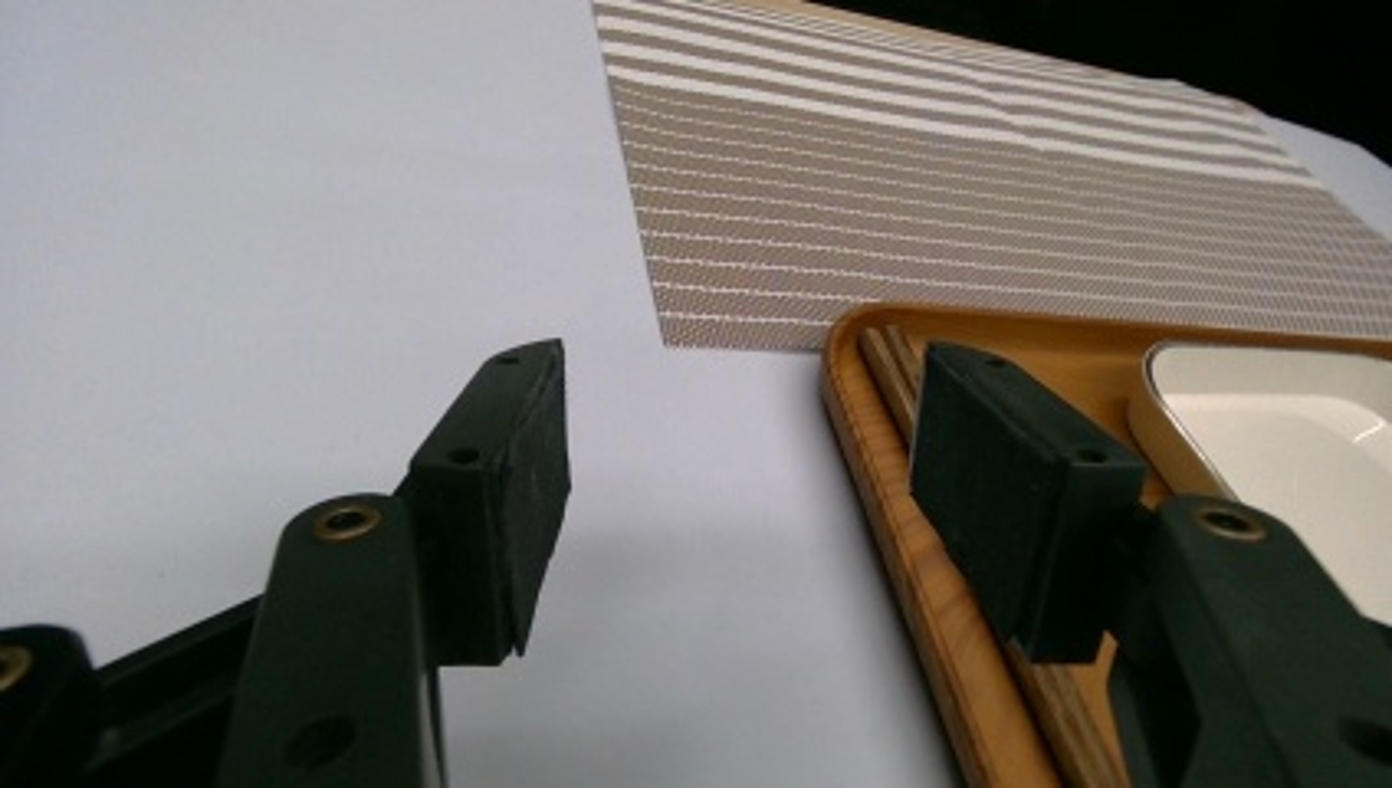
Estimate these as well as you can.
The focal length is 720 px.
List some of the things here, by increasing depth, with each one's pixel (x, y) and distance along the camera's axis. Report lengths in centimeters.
brown wooden tray: [1052, 727]; 14.9 cm
white dish: [1301, 438]; 24.9 cm
striped woven placemat: [789, 172]; 28.2 cm

